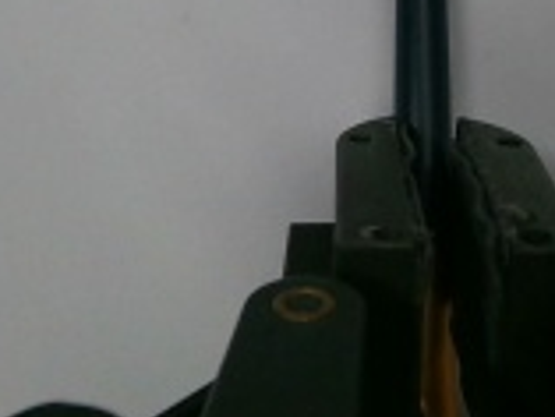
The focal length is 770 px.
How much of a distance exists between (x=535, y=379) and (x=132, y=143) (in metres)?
0.07

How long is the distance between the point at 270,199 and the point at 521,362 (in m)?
0.05

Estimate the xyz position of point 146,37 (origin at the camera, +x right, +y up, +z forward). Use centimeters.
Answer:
(-2.0, 2.7, 12.1)

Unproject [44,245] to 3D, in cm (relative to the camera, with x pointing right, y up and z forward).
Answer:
(-3.4, -0.5, 12.0)

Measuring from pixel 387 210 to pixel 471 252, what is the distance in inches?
0.40

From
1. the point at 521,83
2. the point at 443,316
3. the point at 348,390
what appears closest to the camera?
the point at 348,390

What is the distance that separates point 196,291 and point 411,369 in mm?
45

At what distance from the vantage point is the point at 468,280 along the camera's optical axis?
8.0 cm

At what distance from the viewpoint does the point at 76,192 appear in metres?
0.12

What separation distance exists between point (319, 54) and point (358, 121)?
0.02 metres

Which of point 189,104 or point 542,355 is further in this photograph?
point 189,104

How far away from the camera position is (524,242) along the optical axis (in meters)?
0.07

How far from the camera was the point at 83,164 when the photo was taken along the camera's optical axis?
0.395ft

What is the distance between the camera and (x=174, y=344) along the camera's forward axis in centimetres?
11.4

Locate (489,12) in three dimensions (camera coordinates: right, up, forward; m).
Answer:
(0.032, 0.029, 0.111)

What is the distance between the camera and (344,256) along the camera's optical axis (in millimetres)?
73

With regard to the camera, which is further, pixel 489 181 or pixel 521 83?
pixel 521 83

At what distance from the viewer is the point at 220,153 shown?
0.382 feet

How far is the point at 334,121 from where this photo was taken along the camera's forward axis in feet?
0.36

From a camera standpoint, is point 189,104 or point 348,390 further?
point 189,104

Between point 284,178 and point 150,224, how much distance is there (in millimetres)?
21

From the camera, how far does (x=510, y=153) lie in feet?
0.28

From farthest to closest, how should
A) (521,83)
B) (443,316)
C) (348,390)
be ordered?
(521,83) → (443,316) → (348,390)
